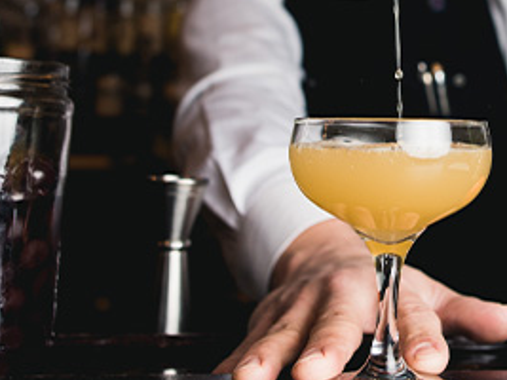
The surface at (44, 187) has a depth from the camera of 27.2 inches.
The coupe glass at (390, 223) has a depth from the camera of 25.4 inches.
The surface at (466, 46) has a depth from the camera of 46.3 inches.
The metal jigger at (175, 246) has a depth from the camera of 31.3 inches.
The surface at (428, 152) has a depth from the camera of 24.9 inches.
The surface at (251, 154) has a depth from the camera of 34.9 inches.
